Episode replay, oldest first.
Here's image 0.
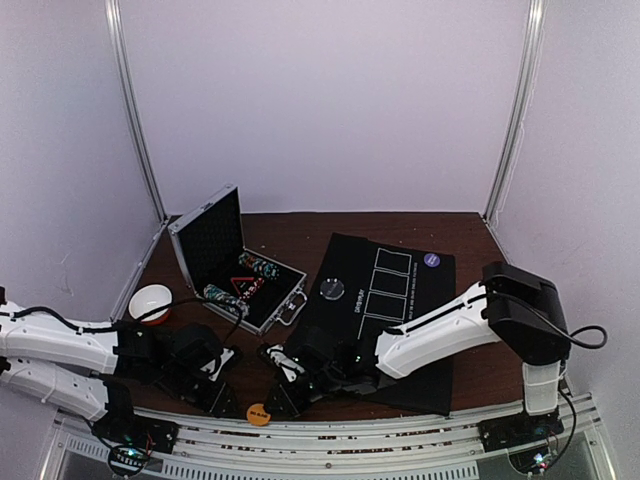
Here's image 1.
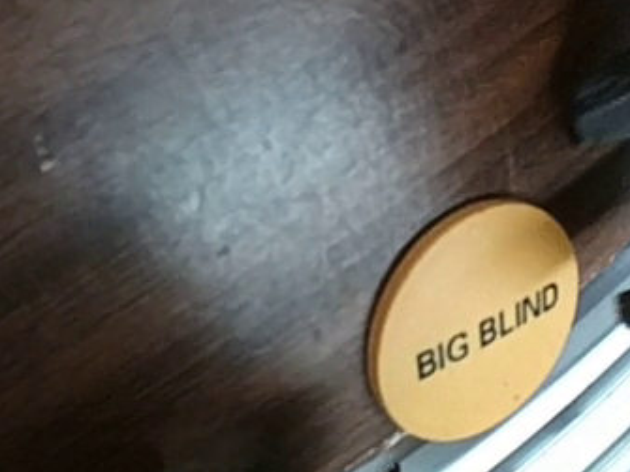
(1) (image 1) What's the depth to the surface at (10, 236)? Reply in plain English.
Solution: 76 millimeters from the camera.
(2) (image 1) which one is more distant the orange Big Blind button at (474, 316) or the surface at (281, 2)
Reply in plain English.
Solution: Probably the orange Big Blind button at (474, 316).
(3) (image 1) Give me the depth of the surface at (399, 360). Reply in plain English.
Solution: Around 108 millimeters.
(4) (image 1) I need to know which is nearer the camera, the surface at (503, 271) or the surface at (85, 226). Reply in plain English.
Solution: Going with the surface at (85, 226).
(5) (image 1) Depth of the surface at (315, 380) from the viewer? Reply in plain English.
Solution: I'd estimate 105 millimeters.
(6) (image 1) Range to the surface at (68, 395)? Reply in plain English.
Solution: Approximately 87 millimeters.
